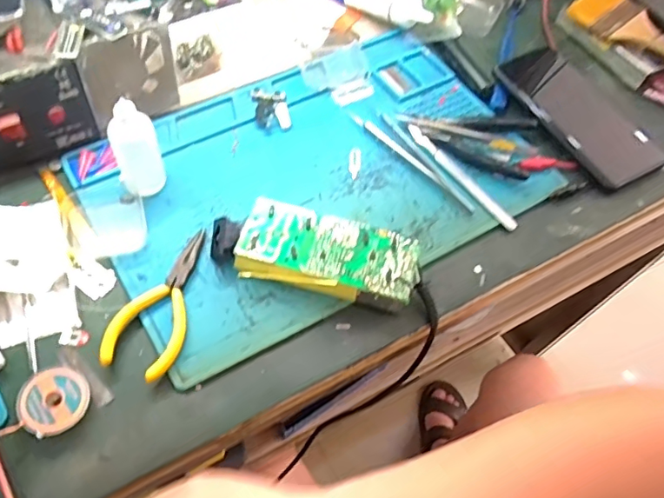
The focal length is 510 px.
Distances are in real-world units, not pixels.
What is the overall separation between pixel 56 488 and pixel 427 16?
53.5 cm

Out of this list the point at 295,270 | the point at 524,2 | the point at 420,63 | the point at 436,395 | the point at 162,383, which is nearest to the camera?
the point at 162,383

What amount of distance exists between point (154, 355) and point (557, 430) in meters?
0.266

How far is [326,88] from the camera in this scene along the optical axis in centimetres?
52.0

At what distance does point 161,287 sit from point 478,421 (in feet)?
1.683

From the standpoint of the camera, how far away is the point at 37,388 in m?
0.321

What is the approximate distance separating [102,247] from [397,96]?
314 millimetres

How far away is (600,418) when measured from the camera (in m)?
0.300

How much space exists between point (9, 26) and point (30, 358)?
0.247 m

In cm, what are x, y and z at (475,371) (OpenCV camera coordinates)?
(33.3, 29.2, 121.4)

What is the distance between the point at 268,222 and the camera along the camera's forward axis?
401mm

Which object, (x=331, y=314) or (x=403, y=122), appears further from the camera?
(x=403, y=122)

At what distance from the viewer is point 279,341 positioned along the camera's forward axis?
1.227ft

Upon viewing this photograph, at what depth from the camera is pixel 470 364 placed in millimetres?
1215

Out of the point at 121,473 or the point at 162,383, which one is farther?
the point at 162,383

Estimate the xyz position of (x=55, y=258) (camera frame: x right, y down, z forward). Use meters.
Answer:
(-0.217, 0.008, 0.385)

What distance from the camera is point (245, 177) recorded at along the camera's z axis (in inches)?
17.97

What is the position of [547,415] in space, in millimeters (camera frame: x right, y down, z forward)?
(126, 99, 306)

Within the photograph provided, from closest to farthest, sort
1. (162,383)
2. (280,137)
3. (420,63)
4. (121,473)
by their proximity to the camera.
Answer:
(121,473), (162,383), (280,137), (420,63)

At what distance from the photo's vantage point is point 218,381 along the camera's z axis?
351mm

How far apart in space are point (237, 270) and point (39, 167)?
0.663 ft

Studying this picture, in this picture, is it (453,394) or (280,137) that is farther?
(453,394)

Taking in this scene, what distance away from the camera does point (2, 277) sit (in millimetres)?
366
